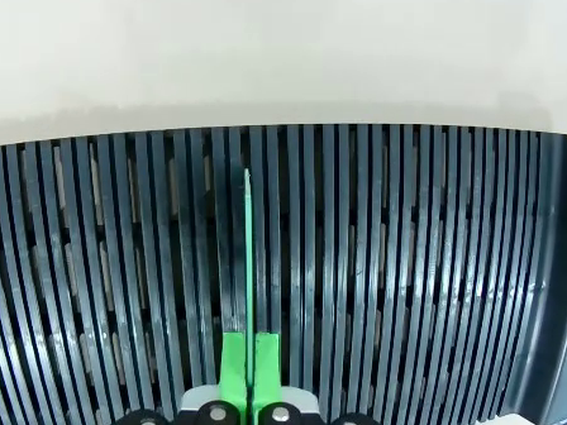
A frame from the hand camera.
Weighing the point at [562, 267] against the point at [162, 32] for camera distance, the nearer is the point at [162, 32].
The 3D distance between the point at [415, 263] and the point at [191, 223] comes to 10.9cm.
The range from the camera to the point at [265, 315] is 20.4cm.
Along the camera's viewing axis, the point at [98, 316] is 18.7cm out.
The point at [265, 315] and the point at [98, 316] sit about 7.6cm from each other.
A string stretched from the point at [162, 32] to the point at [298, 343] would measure 15.9cm.
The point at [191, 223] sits 19.1cm from the camera.
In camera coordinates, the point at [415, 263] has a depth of 21.5cm.
